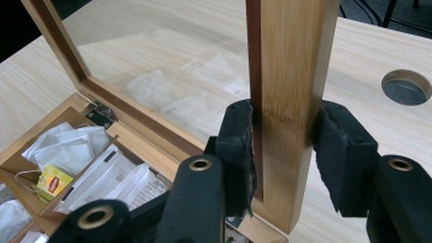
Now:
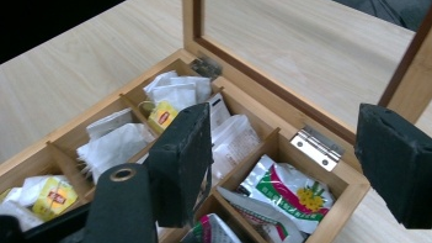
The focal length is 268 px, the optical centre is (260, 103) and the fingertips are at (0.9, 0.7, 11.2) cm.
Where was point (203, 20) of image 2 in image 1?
[81, 60]
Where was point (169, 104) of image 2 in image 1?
[56, 167]
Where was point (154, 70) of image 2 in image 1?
[39, 128]
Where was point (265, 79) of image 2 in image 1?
[154, 122]
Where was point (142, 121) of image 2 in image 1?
[21, 196]
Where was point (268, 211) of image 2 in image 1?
out of view
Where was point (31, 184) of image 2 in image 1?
out of view
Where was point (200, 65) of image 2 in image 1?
[95, 111]
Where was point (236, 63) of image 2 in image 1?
[125, 107]
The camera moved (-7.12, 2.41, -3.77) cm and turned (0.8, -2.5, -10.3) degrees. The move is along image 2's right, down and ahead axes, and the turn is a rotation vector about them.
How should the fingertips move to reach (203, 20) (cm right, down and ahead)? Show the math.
Same point in image 1: (81, 60)
Lens distortion: small
With the camera's turn undone = (81, 60) rotated by (-0.8, 2.5, 10.3) degrees = (108, 36)
Shift in x = 108 − 203 = -95 px
Pixels from centre = 108 − 260 = -152 px
Depth = (focal length × move right − pixels from centre × move ahead) ÷ shift = (268 × (-7.12) − (-152) × (-3.77)) ÷ (-95) = (-1908.16 − 573.04) ÷ (-95) = -2481.2 ÷ (-95) = 26.1 cm
Right of the camera = (x − centre x) × depth ÷ focal length = (203 − 260) × 26.1 ÷ 268 = -5.6 cm
Down from the camera = (y − centre y) × depth ÷ focal length = (20 − 103) × 26.1 ÷ 268 = -8.1 cm
Offset = (right, down, depth) − fingertips = (-5.6, -8.1, 26.1) − (0.9, 0.7, 11.2) = (-6.5, -8.8, 14.9) cm
Between the fingers? no
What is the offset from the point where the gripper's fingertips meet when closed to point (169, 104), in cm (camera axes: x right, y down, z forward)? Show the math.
Same point in image 1: (56, 167)
Lens distortion: small
With the camera's turn undone = (56, 167) rotated by (-0.8, 2.5, 10.3) degrees = (65, 133)
Shift in x = 65 − 169 = -104 px
Pixels from centre = 65 − 260 = -195 px
Depth = (focal length × move right − pixels from centre × move ahead) ÷ shift = (268 × (-7.12) − (-195) × (-3.77)) ÷ (-104) = (-1908.16 − 735.15) ÷ (-104) = -2643.31 ÷ (-104) = 25.4 cm
Right of the camera = (x − centre x) × depth ÷ focal length = (169 − 260) × 25.4 ÷ 268 = -8.6 cm
Down from the camera = (y − centre y) × depth ÷ focal length = (104 − 103) × 25.4 ÷ 268 = 0.1 cm
Offset = (right, down, depth) − fingertips = (-8.6, 0.1, 25.4) − (0.9, 0.7, 11.2) = (-9.5, -0.6, 14.2) cm
Between the fingers? no
